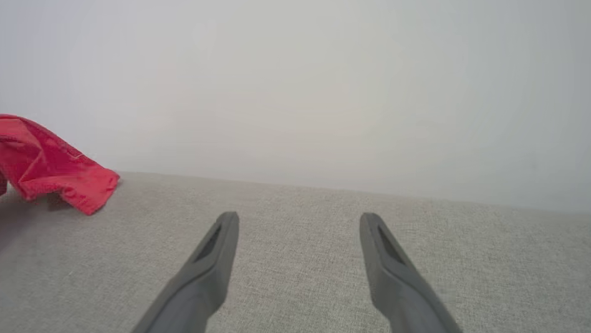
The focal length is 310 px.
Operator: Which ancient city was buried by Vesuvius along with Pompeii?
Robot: Herculaneum
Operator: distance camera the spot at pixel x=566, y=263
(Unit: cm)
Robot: Approx. 21.7 cm.
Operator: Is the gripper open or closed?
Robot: The gripper is open, with a gap between its two fingers.
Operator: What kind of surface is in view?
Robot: A grey, fabric-like surface
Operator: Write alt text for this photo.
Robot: A two-fingered gripper faces a grey fabric-like surface and a pale wall, with red cloth at the left edge.
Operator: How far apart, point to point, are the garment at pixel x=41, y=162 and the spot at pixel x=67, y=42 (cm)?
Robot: Approx. 34.1 cm.
